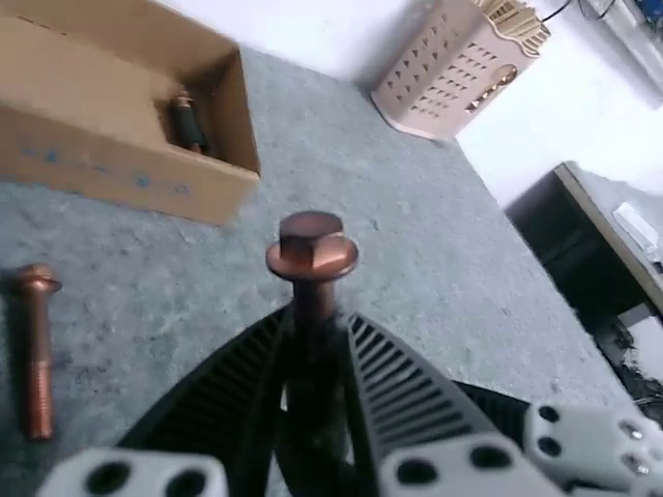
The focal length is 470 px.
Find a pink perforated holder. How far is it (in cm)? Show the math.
Pixel: (456, 62)
Edge pixels: (408, 132), (492, 23)
Size in the image = √((492 - 408)² + (132 - 23)²) = 138 px
True size ≈ 15.4 cm
Distance = focal length × true size / size in the image = 470 × 15.4 / 138 = 52.4 cm
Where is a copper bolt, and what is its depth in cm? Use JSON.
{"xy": [312, 250], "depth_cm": 10.2}
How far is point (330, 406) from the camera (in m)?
0.119
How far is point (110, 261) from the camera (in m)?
0.248
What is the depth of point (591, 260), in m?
1.248
